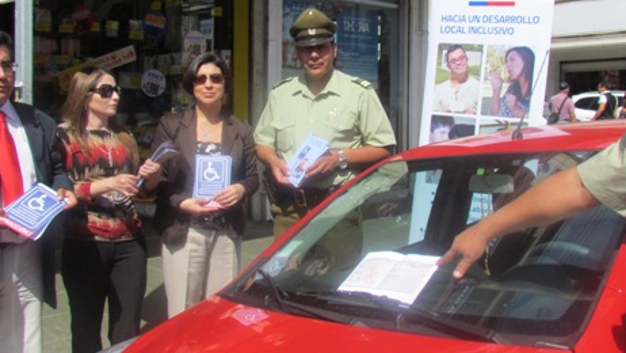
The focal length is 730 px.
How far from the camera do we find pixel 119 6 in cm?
876

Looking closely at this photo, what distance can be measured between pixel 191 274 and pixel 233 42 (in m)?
4.61

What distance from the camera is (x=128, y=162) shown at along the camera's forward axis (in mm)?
3899

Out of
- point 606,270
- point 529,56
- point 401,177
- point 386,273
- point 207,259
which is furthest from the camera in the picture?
point 529,56

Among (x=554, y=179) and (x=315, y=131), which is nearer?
(x=554, y=179)

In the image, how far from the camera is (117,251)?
3817 millimetres

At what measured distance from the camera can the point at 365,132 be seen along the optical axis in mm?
4309

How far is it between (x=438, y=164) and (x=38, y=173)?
5.98 feet

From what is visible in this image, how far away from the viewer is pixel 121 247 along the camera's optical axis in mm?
3822

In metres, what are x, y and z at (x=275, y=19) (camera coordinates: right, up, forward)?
(-0.41, 1.74, 8.14)

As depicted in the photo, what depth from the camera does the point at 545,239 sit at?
102 inches

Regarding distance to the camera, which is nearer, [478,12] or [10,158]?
[10,158]

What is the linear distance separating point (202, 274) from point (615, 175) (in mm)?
2473

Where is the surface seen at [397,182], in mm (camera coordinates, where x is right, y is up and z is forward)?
(380, -27, 3273)

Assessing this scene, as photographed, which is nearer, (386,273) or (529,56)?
(386,273)

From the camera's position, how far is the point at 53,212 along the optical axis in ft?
10.4

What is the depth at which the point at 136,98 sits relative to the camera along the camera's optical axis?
863 cm

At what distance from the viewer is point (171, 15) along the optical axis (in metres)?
8.72

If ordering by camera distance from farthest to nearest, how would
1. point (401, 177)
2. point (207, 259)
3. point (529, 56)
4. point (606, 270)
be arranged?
point (529, 56) > point (207, 259) > point (401, 177) > point (606, 270)

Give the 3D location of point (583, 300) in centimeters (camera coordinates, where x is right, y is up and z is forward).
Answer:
(83, -38, 223)

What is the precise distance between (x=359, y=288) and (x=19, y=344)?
5.64 feet

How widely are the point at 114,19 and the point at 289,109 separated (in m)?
5.10

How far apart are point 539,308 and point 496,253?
1.39ft
